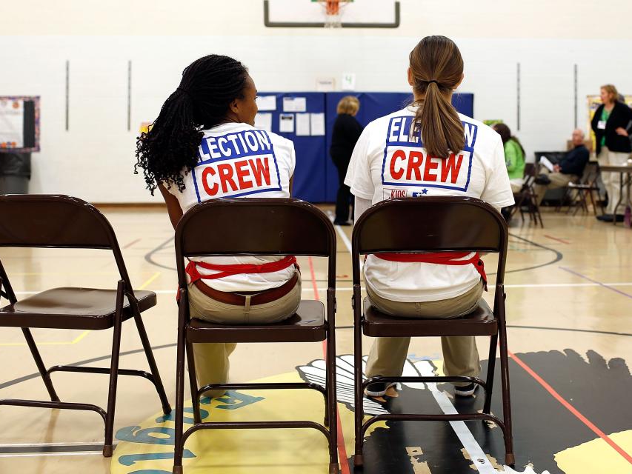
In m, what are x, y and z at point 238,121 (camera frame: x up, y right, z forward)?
(0.35, -0.23, 2.07)

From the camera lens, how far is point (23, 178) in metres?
10.2

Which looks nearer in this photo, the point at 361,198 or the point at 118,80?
the point at 361,198

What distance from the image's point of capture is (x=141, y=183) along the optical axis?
1048 cm

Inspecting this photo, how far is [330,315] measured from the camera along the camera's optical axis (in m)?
1.77

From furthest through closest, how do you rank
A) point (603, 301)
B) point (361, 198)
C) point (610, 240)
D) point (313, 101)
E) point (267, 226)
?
point (313, 101), point (610, 240), point (603, 301), point (361, 198), point (267, 226)

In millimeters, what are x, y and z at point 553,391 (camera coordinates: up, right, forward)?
(-530, 816, 2362)

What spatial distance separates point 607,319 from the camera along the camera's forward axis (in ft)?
11.1

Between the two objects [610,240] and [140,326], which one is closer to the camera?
[140,326]

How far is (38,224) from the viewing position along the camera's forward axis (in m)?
1.88

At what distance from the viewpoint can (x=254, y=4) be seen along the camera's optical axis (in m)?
10.3

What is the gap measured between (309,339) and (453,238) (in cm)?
45

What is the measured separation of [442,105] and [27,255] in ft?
15.7

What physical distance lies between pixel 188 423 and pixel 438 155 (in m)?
1.09

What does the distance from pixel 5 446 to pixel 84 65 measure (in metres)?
9.21

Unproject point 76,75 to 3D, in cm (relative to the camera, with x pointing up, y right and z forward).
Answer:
(240, -354, 1024)

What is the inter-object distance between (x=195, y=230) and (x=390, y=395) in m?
1.00

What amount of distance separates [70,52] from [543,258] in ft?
25.5

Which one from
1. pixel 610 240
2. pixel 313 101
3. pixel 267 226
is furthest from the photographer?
pixel 313 101

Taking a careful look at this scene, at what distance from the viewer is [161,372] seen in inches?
104

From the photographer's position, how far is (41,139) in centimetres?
1034

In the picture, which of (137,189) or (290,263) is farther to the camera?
(137,189)

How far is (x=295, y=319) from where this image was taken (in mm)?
1877
